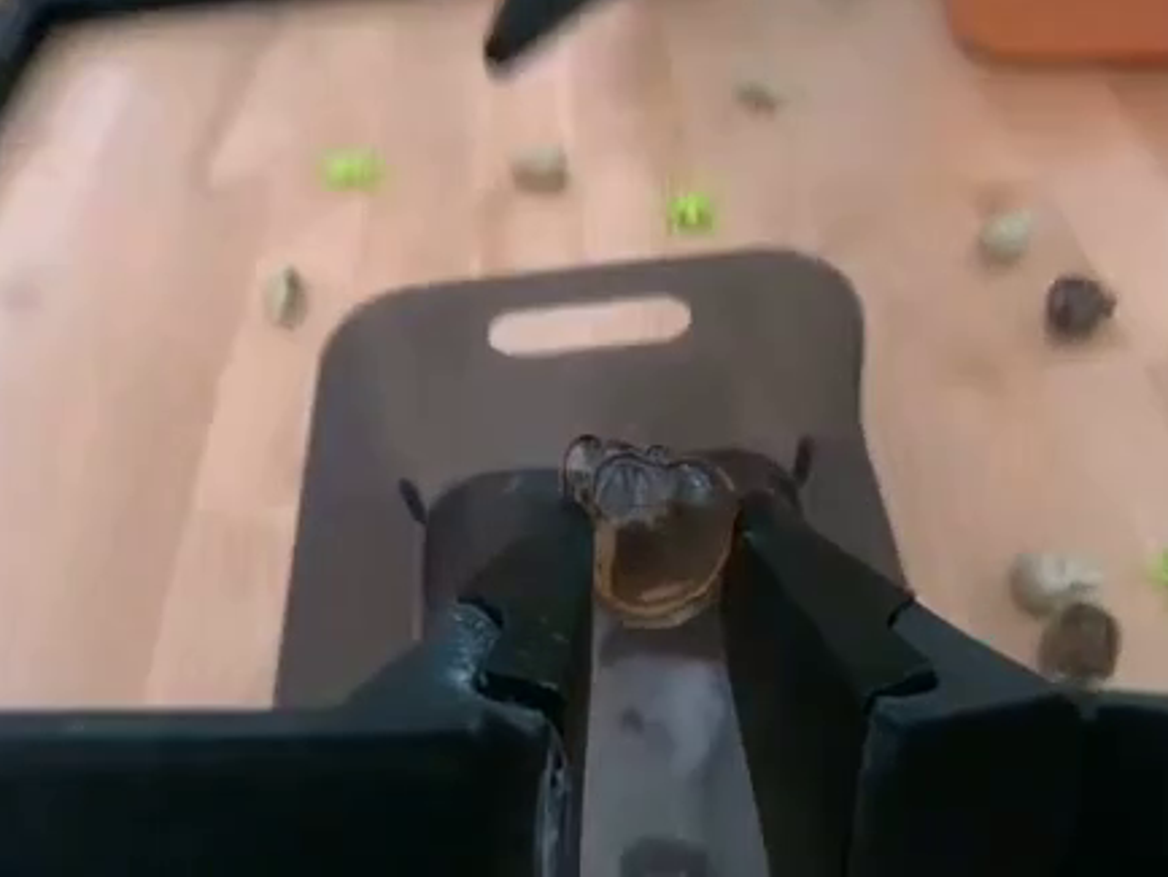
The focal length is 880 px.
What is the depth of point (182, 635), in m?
0.27
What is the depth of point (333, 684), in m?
0.20
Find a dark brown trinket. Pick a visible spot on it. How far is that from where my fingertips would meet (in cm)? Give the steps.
Where the fingertips would meet: at (646, 553), depth ≈ 11.0 cm
Dark brown trinket: at (1077, 306), depth ≈ 30.1 cm
Ahead = object depth − fingertip depth = 30.1 − 11.0 = 19.1 cm
Right of the fingertips ≈ 16.7 cm
Down from the fingertips ≈ -5.2 cm
Distance = √(ahead² + right² + down²) = √(19.1² + 16.7² + (-5.2)²) = 25.9 cm
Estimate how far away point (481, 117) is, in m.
0.42
